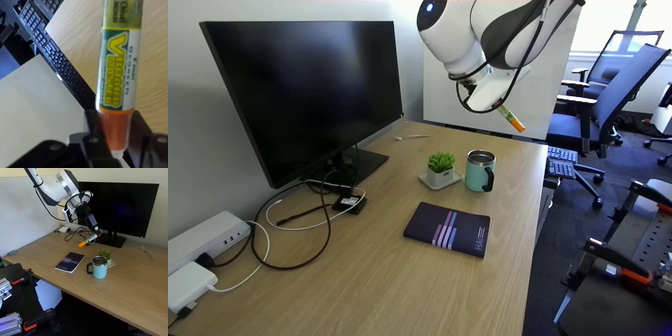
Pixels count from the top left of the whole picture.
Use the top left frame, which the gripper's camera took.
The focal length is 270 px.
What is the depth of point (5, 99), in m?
0.841
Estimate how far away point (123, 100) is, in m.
0.149
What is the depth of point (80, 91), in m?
0.879
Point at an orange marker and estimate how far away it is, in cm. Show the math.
Location: (120, 50)
Edges: (99, 56), (137, 60)
Span in pixels = √((137 − 99)² + (60 − 56)²) = 38 px
Real span ≈ 2.0 cm
Depth = focal length × real span / span in pixels = 270 × 2.0 / 38 = 14.2 cm
